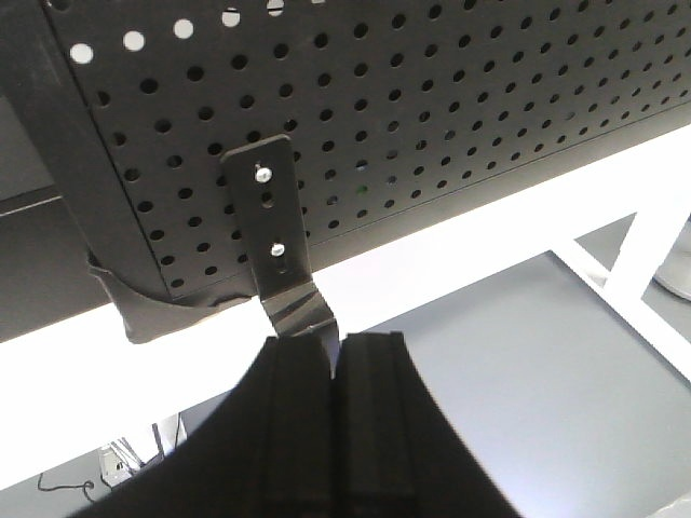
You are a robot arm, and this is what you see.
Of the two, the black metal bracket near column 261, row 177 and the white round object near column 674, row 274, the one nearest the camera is the black metal bracket.
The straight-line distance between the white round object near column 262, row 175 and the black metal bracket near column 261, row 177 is 0.001 m.
